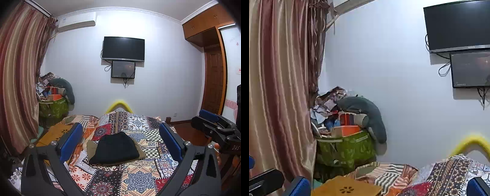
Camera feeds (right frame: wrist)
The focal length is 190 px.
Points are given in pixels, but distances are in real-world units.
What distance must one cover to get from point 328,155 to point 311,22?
1.551 m

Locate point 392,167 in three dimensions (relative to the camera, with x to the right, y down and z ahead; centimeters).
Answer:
(15.0, 44.8, 114.6)

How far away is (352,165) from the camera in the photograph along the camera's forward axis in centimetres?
159.5

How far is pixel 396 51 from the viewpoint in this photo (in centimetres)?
174.6

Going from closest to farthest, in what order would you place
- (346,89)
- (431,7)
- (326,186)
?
(326,186) < (431,7) < (346,89)

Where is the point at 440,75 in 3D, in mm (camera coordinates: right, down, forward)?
(599, -208, 1512)

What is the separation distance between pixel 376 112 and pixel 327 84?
33.22 inches

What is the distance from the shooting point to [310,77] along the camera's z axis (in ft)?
6.873

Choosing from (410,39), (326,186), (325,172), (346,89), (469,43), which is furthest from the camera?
(346,89)

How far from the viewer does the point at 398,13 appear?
170.9 cm

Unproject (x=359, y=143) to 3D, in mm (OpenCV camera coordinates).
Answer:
(-96, 420, 1708)

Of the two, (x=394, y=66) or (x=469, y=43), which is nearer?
(x=469, y=43)

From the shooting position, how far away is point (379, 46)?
185.6 cm

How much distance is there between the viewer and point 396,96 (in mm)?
1775

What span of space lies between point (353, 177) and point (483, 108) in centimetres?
113.6

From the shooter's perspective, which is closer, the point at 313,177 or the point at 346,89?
the point at 313,177

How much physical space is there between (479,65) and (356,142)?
1250mm

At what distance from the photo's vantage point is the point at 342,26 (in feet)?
7.061

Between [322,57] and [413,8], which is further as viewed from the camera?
[322,57]

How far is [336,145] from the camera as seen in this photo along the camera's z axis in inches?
64.69

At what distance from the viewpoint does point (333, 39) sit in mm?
2247

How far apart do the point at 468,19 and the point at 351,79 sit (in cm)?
136.0

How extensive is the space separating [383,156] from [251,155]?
1.311 metres
